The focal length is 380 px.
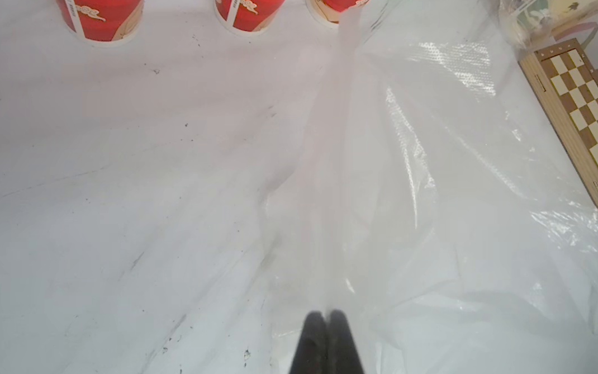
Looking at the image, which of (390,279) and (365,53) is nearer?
(390,279)

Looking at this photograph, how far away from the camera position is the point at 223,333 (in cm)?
30.9

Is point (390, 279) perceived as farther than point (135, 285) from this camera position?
Yes

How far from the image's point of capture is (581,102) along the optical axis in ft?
1.641

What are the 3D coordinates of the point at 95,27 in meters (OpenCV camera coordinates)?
(-0.156, -0.117, 0.288)

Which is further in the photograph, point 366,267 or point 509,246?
point 509,246

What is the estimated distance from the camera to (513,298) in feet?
1.333

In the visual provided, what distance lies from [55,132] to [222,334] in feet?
0.619

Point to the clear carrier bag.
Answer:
(465, 201)

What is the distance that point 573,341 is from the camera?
42.4 centimetres

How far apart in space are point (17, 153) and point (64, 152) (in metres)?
0.028

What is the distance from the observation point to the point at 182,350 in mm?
298

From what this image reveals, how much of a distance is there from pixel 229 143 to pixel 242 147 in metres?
0.012

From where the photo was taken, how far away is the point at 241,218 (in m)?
0.330

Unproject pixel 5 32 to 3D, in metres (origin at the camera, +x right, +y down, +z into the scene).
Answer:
(-0.226, -0.113, 0.294)

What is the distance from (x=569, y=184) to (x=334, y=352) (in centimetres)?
54.0

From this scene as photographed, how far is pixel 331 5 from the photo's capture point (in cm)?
36.9

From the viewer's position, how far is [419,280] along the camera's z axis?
372 millimetres
